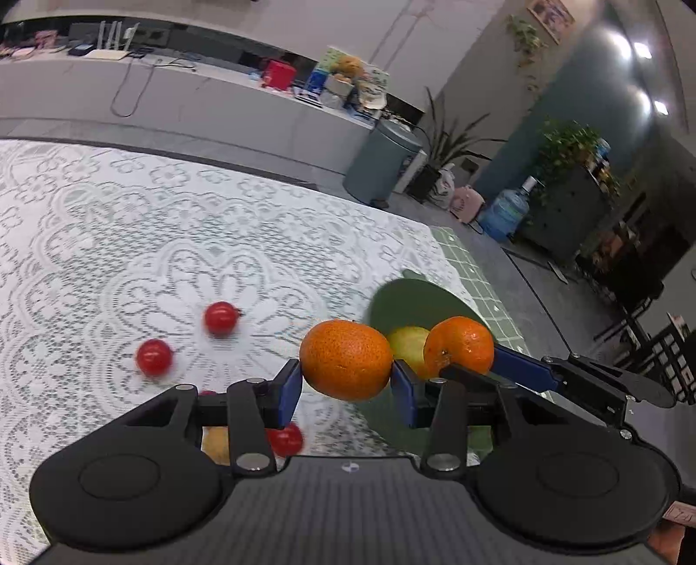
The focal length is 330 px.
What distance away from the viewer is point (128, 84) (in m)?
0.926

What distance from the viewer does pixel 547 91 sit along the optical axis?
1.721m

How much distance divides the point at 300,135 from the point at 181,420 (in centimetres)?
158.2

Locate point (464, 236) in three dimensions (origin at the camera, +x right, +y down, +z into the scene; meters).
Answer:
(0.747, -0.350, 2.006)

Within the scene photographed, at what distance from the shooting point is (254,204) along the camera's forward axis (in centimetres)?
44.0

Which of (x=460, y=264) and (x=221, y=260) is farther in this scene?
(x=460, y=264)

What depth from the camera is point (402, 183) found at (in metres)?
1.832

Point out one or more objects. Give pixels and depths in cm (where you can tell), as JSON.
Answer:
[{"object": "green bowl", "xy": [404, 295], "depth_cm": 34.8}, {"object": "lace-covered desk", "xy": [130, 217]}, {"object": "yellow fruit", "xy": [406, 343], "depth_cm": 31.8}]

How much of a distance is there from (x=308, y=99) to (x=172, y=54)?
74.3 centimetres

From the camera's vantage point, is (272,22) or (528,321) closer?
(272,22)

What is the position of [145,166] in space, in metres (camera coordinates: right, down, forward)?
(-0.295, -0.179, 0.376)

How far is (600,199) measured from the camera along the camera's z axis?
7.948 feet

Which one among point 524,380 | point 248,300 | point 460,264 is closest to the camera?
point 524,380

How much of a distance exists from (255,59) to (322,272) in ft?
4.977

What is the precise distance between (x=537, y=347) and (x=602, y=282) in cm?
375.7

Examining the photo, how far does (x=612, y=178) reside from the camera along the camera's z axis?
240.9 cm

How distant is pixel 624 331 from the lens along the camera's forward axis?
240.6cm

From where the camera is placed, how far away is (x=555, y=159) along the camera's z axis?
2.059 metres
